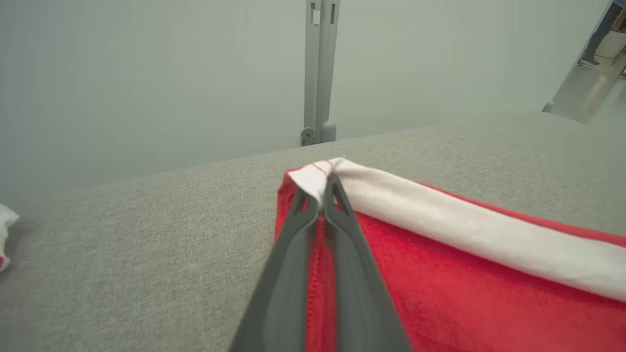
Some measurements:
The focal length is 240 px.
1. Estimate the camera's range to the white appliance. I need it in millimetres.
White appliance not found.
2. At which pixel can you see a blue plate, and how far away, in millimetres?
No blue plate in this image.
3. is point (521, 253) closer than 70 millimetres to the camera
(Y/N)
N.
